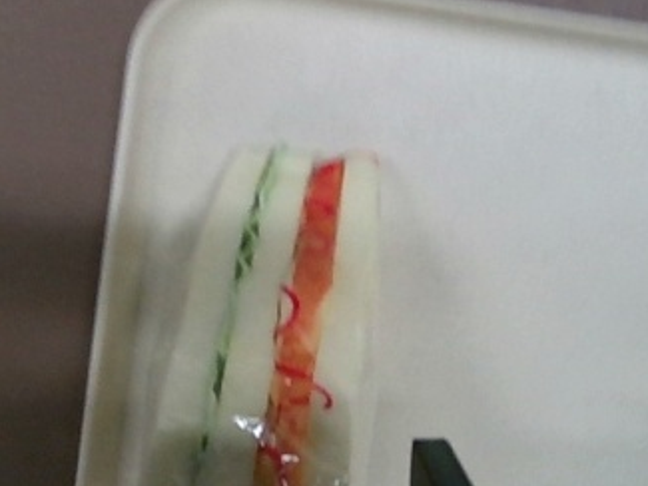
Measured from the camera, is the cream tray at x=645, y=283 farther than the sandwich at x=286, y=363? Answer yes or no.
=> Yes
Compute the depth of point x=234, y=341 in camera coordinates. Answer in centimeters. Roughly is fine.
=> 22 cm or so.
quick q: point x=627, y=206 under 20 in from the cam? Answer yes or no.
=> Yes
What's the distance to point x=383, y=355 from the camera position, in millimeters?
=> It's roughly 268 mm from the lens.
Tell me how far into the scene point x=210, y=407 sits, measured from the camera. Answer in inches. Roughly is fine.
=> About 8 in.
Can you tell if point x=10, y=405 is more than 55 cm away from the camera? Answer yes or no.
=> No
